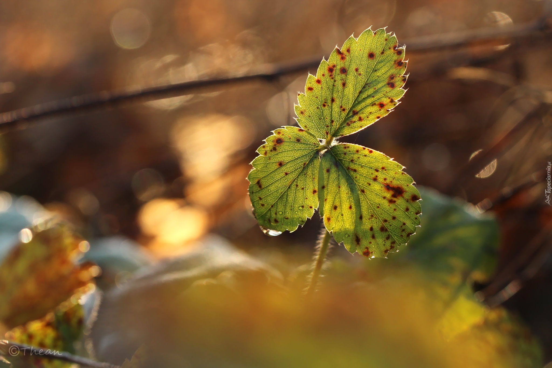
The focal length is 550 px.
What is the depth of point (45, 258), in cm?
18.0
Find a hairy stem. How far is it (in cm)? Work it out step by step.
Location: (318, 261)
Endpoints: (307, 301), (323, 224)
Size in the image = √((323 - 307)² + (301 - 224)²) = 79 px
True size ≈ 1.9 cm
Depth = focal length · true size / size in the image = 550 · 1.9 / 79 = 13.2 cm
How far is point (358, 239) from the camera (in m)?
0.126
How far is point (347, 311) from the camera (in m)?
0.138
